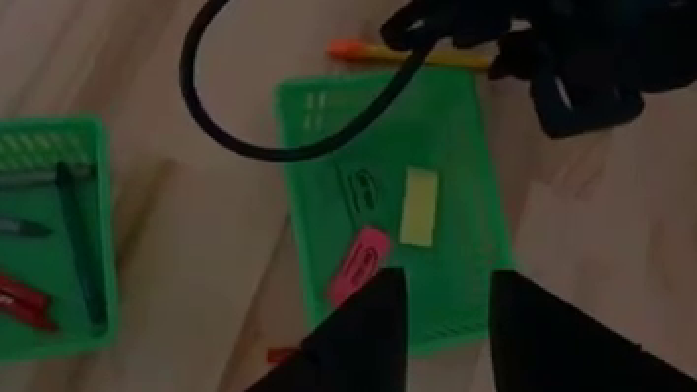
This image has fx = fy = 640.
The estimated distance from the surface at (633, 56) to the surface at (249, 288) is 0.243 m.
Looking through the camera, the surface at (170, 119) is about 0.389 m away.
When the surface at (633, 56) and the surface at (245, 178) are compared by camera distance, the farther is the surface at (245, 178).
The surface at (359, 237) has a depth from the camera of 0.379 m.
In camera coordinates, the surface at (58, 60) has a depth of 0.386 m.
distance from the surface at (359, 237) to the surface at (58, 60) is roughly 0.205 m
